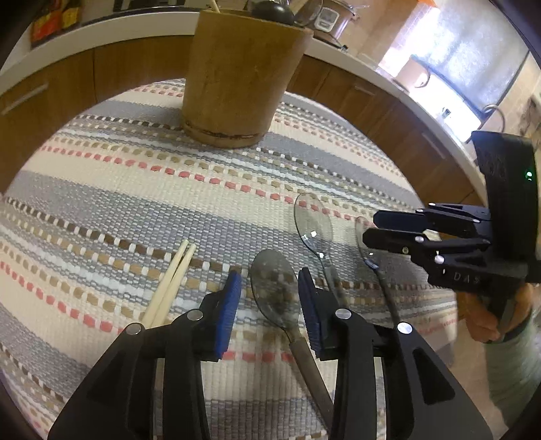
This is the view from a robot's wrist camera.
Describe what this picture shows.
Several spoons and a pair of pale sticks lie on a striped cloth in front of a brownish-gold container, with black grippers nearby and a curved kitchen counter behind.

need distance the point at x=328, y=264 to the spoon located at x=276, y=291
Use a full sentence.
As the crow flies, the point at x=328, y=264 to the spoon located at x=276, y=291 is 0.052 metres.

Would you say the point at x=328, y=264 is behind the spoon located at x=276, y=291, depth-wise, from the camera's view? True or false?
true

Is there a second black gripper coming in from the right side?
Yes, there is.

Is the point at x=272, y=62 less than 0.06 metres away from where the picture was taken? True or false?
false

Estimate the distance between the camera and the striped cloth located at x=135, y=190. Use a full sentence.
The striped cloth located at x=135, y=190 sits 0.134 metres from the camera.

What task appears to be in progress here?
The spoons and sticks on the table seem to be getting picked up or sorted, perhaps to go into the container.

